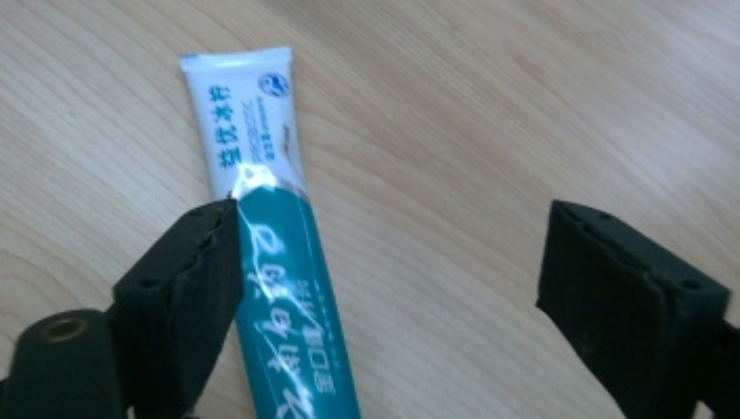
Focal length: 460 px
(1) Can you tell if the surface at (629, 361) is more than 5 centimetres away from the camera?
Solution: yes
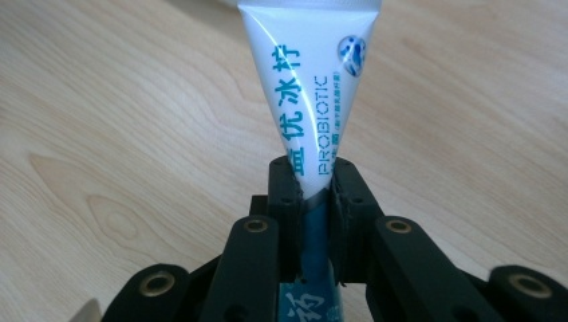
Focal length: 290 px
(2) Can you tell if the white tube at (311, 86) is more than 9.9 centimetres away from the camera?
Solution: no
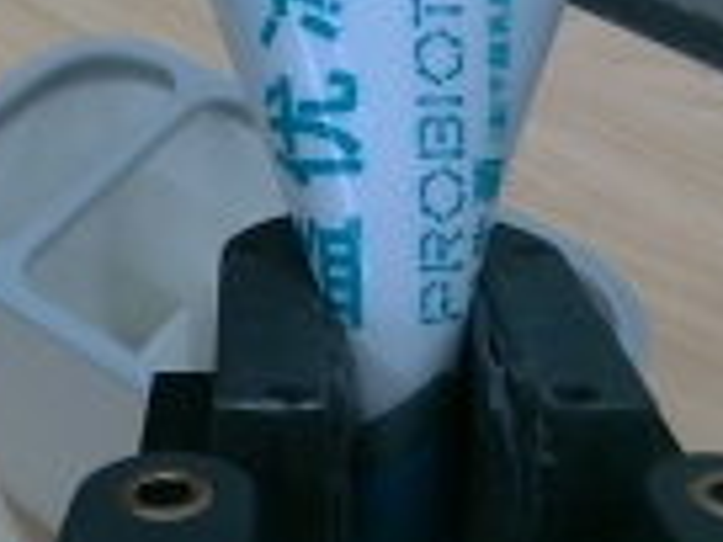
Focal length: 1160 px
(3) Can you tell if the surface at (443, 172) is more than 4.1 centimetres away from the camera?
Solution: yes
